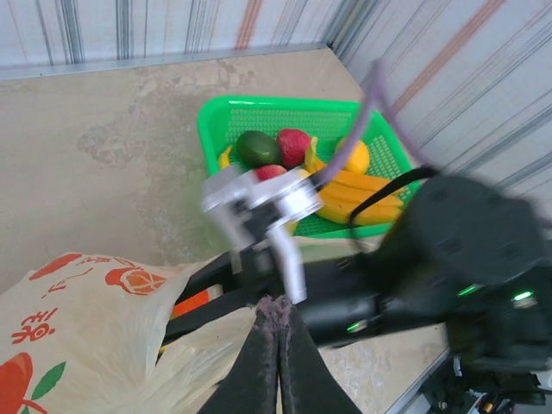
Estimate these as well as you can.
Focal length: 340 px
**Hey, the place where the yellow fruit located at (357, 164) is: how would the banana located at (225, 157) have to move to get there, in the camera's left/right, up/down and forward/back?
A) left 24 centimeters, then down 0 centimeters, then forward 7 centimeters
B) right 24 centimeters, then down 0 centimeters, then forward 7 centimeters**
B

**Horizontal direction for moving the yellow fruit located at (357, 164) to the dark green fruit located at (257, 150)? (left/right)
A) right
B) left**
B

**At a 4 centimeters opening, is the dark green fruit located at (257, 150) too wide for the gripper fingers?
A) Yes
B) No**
A

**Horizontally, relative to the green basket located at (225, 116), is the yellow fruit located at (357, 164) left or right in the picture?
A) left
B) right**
B

